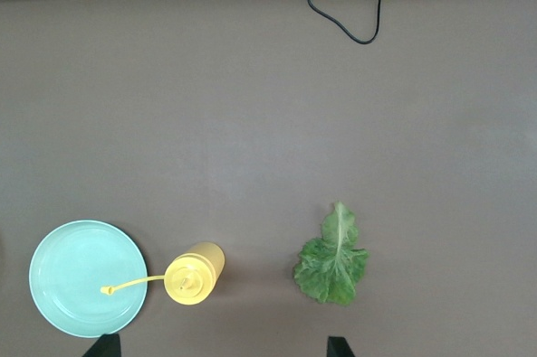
(1) Cropping steadily from the left border, which object starts losing pixels first: the yellow squeeze bottle @ (192, 273) or the green lettuce leaf? Format: JSON
Solution: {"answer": "the yellow squeeze bottle"}
(2) If the robot clears objects from right to left in the image, which does it pick first, the green lettuce leaf or the yellow squeeze bottle @ (192, 273)? Format: JSON
Solution: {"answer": "the green lettuce leaf"}
